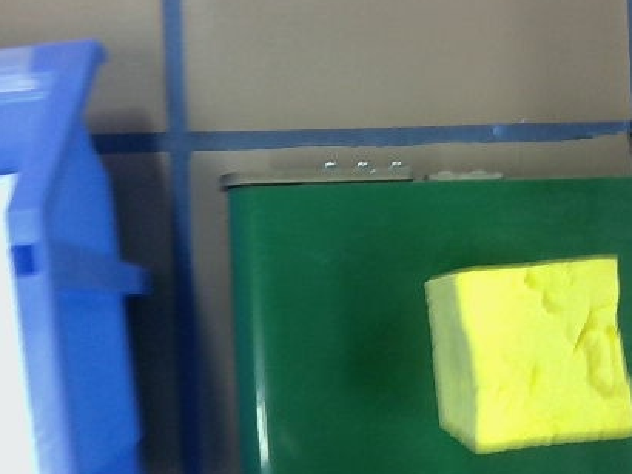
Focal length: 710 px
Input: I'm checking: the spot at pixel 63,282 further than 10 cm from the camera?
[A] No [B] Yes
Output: B
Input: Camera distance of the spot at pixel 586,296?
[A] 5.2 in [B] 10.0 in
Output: B
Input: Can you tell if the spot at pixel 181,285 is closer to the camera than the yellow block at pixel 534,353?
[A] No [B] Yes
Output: A
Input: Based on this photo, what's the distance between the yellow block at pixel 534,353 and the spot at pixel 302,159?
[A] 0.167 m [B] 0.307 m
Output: A
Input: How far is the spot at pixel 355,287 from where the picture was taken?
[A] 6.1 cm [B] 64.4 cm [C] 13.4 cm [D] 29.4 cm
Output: D
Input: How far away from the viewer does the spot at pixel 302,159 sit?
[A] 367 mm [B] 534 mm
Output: A
